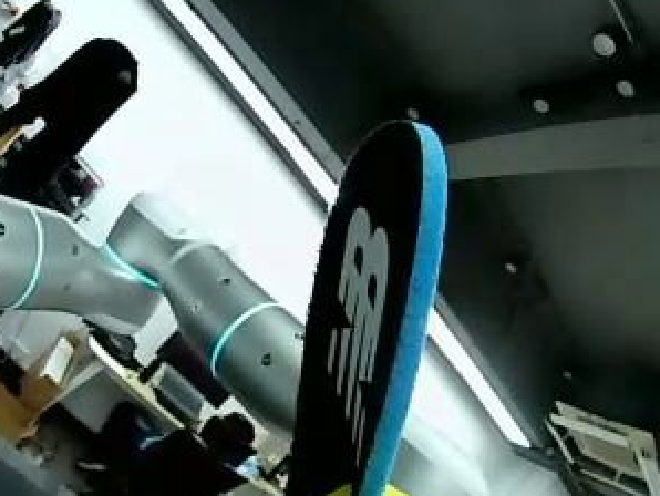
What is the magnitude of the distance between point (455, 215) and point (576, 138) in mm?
1615

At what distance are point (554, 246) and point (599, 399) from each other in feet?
5.403

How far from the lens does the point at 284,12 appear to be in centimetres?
298.7

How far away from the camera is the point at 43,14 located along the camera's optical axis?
1978 mm

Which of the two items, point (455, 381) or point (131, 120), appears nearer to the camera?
point (131, 120)

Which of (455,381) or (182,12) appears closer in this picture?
(182,12)

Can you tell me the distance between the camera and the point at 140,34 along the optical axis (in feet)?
9.619

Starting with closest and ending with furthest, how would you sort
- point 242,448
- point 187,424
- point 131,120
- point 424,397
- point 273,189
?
1. point 242,448
2. point 187,424
3. point 131,120
4. point 273,189
5. point 424,397

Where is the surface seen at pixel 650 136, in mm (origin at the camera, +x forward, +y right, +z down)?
(1632, 1346, -530)

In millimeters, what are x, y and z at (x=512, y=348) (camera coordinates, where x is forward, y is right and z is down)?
(3823, 1603, 866)

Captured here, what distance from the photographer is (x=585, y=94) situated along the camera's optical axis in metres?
2.008

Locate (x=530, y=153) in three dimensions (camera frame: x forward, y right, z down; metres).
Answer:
(2.280, 1.039, -0.521)

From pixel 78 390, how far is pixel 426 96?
3126 mm

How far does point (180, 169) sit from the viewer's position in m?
3.087

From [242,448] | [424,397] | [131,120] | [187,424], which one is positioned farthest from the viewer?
[424,397]

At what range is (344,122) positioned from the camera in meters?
3.232

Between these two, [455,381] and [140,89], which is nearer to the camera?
[140,89]

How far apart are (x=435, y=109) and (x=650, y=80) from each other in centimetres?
164.2

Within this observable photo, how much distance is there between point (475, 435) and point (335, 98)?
10.888ft

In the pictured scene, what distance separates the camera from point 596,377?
3.674 meters

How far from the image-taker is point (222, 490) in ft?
6.801

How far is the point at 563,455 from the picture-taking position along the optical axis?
3.693 meters

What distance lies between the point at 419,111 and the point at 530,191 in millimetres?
979
